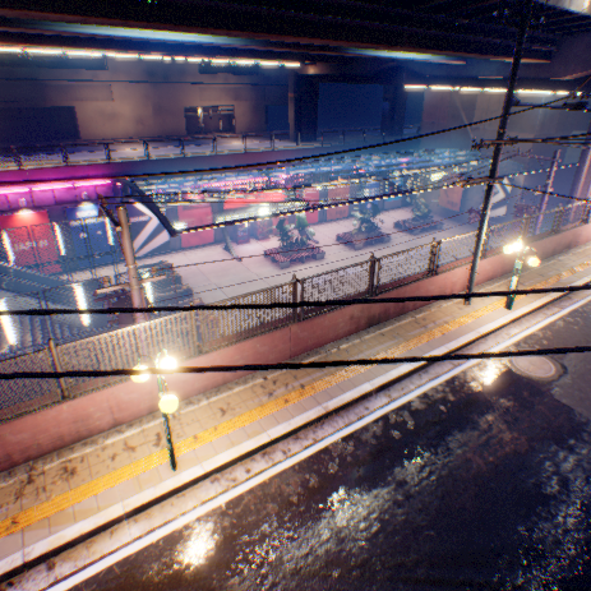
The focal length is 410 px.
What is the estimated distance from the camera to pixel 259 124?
5299 centimetres

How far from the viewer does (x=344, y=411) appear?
936cm

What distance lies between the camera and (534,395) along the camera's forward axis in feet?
32.0

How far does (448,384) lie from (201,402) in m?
5.94

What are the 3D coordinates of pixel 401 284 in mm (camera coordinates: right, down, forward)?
(3156, -365, 11899)

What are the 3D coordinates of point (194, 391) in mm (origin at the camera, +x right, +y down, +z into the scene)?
(-2216, 2101, 9446)

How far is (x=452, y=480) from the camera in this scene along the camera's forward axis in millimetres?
7806

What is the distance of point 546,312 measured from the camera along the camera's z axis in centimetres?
1315

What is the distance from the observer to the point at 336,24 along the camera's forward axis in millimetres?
13217

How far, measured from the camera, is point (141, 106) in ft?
148

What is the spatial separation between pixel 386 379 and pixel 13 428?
7513 mm

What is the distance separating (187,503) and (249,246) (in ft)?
89.3

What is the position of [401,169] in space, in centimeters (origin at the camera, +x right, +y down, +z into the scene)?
(1118, -1331, 4139)

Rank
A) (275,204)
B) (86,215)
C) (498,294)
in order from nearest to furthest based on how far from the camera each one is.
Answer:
1. (498,294)
2. (86,215)
3. (275,204)

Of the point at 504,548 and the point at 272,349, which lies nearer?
the point at 504,548

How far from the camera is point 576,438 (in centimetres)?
861

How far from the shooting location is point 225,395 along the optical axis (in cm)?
959

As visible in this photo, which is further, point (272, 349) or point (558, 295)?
point (558, 295)

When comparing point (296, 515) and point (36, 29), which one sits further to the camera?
point (36, 29)

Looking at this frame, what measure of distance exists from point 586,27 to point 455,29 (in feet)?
25.2

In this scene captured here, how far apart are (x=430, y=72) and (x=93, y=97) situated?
34808 millimetres

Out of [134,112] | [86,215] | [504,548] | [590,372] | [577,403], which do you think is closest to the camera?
[504,548]

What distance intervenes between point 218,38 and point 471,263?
544 inches
